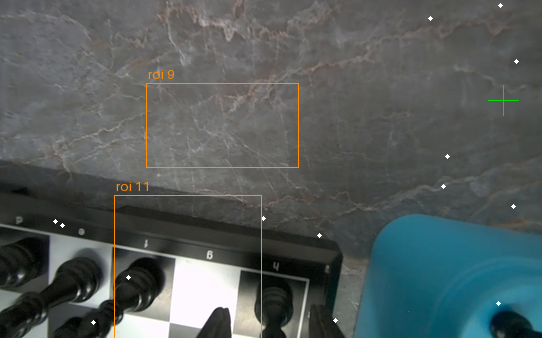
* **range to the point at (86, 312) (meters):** 0.11
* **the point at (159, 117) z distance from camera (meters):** 0.12
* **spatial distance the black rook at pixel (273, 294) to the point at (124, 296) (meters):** 0.07
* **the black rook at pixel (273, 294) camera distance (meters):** 0.10
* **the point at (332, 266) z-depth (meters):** 0.11
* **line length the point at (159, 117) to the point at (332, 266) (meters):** 0.11
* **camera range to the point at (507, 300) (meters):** 0.12
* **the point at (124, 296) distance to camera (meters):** 0.10
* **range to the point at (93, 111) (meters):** 0.12
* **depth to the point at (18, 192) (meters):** 0.12
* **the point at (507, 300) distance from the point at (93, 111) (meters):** 0.23
